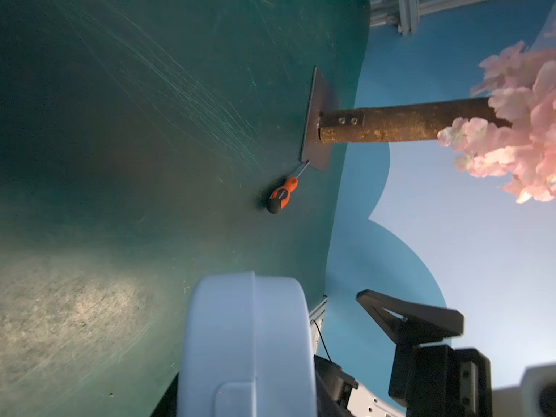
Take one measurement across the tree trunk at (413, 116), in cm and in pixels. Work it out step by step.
Actual span: about 5.3 cm
Edges: (412, 104), (416, 140)
Span in pixels = sqrt((416 - 412)^2 + (140 - 104)^2) = 36 px
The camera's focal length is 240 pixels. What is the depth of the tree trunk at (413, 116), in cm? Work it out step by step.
Distance from the camera = focal length * actual span / span in pixels = 240 * 5.3 / 36 = 35.3 cm
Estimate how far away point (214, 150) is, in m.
0.26
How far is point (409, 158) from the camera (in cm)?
58.1
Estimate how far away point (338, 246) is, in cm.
68.8
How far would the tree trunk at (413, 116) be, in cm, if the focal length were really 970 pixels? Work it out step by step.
Distance from the camera = focal length * actual span / span in pixels = 970 * 5.3 / 36 = 142.8 cm
